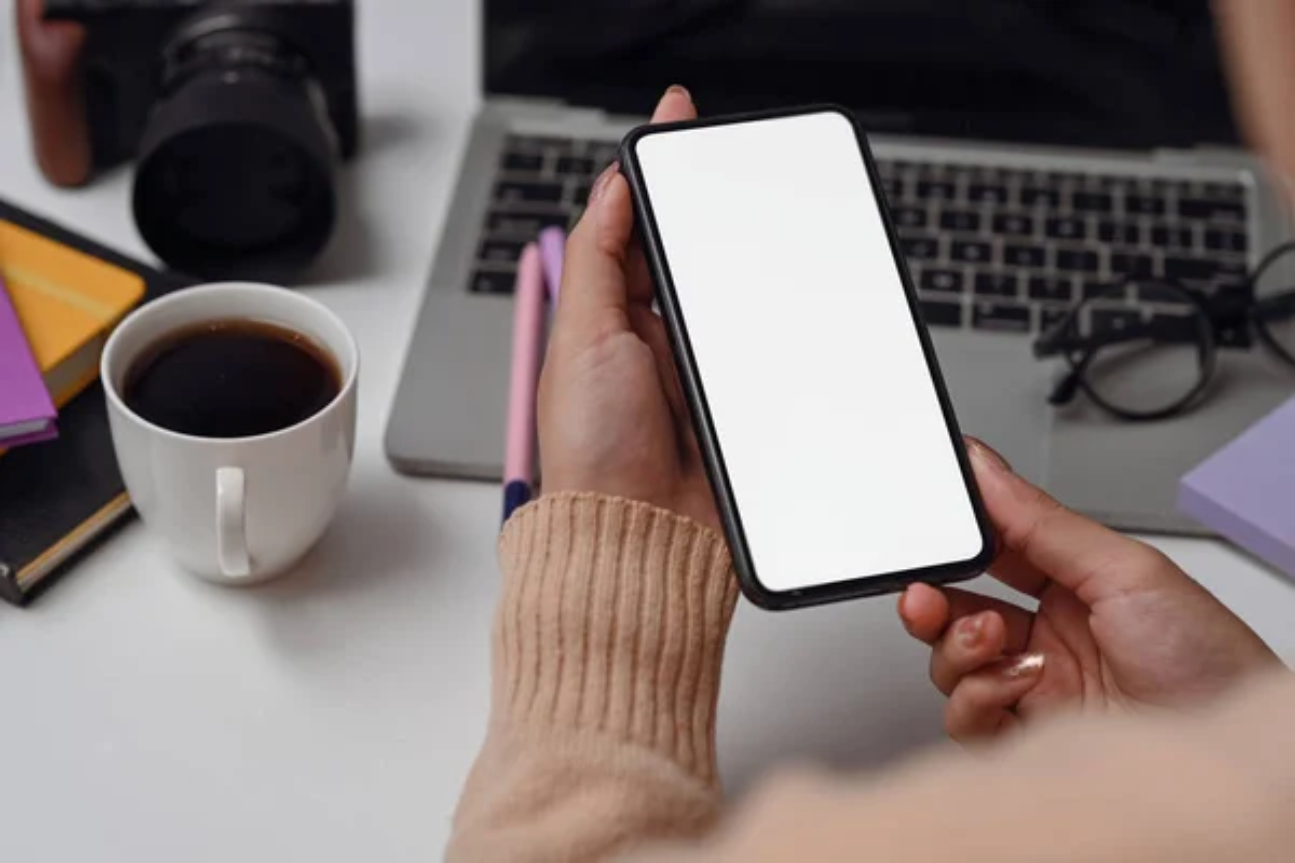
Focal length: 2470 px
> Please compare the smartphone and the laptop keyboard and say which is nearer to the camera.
the smartphone
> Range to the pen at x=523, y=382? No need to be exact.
0.82 m
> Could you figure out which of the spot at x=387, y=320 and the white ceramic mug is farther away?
the spot at x=387, y=320
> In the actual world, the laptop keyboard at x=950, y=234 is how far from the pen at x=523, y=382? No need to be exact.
0.18 m
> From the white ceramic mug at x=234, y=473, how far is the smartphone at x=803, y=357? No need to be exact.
0.17 m
